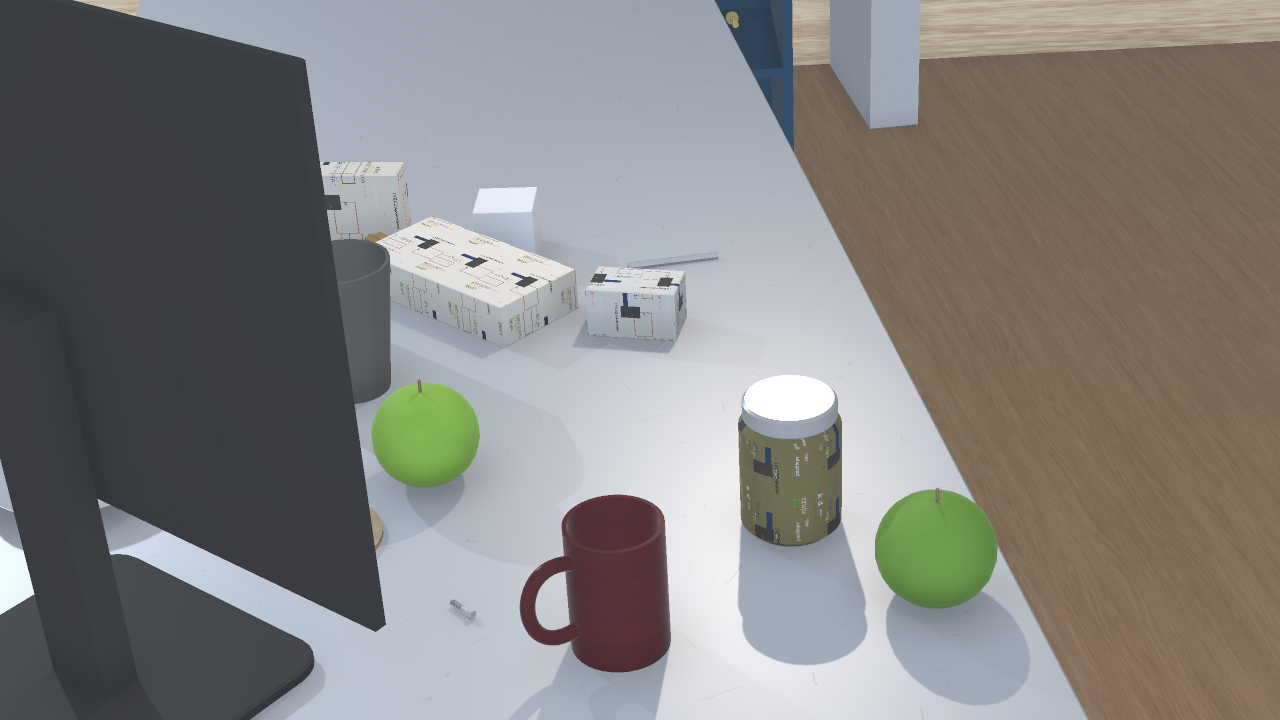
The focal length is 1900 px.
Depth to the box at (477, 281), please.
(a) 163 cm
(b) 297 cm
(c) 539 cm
(a) 163 cm
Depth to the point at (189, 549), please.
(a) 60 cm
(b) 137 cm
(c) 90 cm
(b) 137 cm
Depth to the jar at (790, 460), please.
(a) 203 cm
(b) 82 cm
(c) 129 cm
(c) 129 cm
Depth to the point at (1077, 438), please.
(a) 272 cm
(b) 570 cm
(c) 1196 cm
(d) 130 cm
(a) 272 cm
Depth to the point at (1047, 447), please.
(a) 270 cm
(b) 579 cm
(a) 270 cm
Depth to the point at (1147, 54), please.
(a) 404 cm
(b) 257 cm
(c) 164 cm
(a) 404 cm
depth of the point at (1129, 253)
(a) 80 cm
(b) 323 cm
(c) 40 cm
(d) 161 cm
(b) 323 cm
